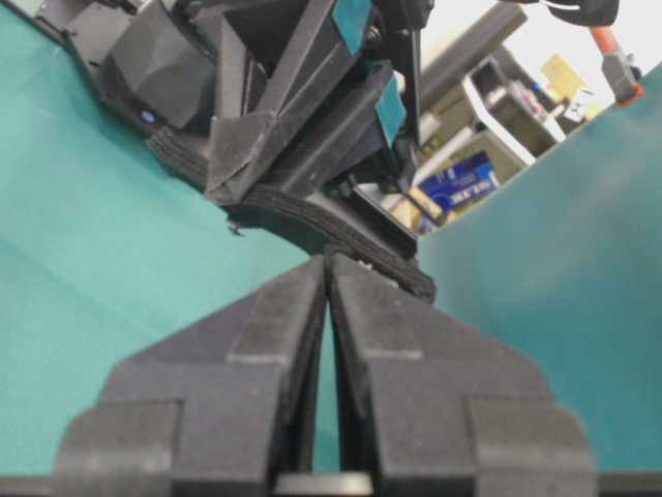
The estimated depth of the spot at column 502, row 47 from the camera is 2.75 meters.
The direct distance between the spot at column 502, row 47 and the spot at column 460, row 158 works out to 0.49 meters.
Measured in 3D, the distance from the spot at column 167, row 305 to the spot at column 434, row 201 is 2.44 meters.
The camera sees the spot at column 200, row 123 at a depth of 0.63 meters.
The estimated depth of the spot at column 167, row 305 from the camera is 0.49 meters.
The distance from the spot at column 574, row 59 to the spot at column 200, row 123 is 2.92 meters.
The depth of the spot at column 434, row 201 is 2.84 meters.
